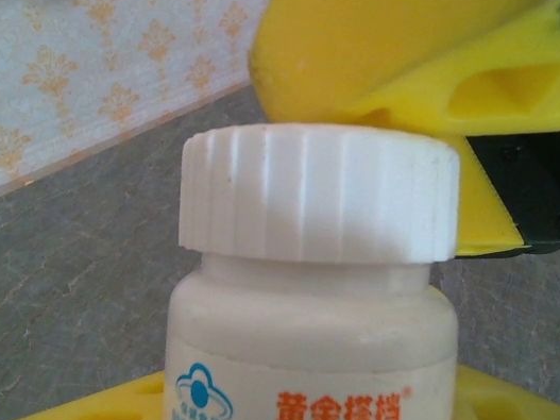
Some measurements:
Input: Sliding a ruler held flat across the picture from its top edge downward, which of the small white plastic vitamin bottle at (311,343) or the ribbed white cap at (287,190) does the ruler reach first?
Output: The ribbed white cap
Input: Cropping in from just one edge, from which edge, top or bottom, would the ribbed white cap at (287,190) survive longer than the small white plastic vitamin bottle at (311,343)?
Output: Bottom
